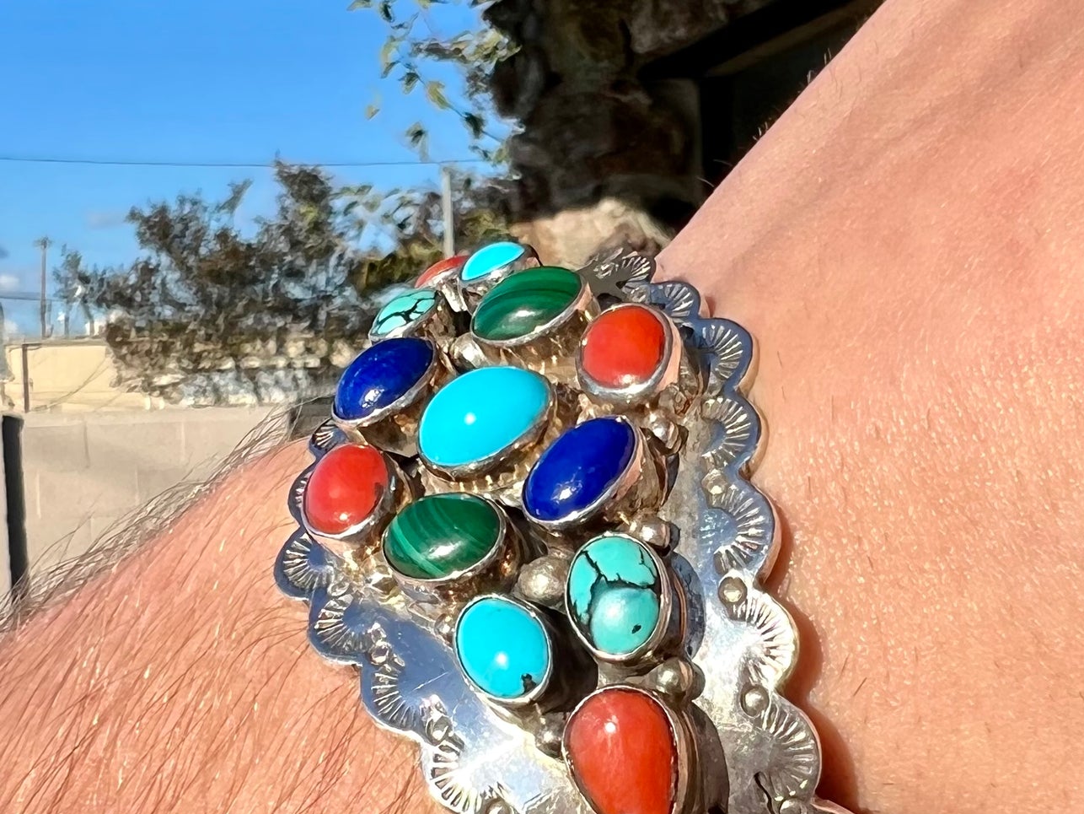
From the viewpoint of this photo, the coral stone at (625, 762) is 0.14m away.
